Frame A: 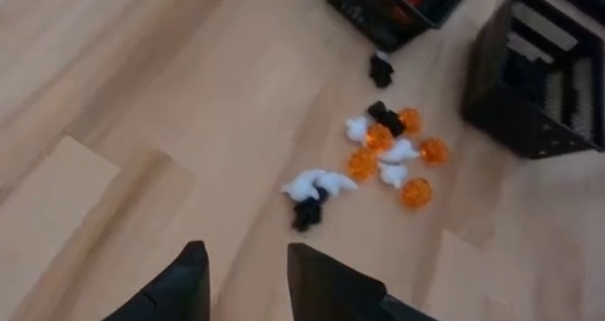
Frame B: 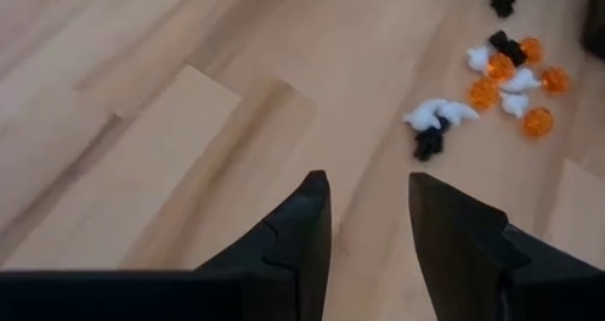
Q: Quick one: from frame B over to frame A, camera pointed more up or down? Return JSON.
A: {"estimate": "up"}
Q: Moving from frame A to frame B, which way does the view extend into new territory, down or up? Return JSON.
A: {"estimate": "down"}
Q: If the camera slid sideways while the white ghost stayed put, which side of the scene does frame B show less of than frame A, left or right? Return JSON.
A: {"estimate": "right"}
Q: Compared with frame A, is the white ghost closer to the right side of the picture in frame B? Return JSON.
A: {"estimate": "yes"}
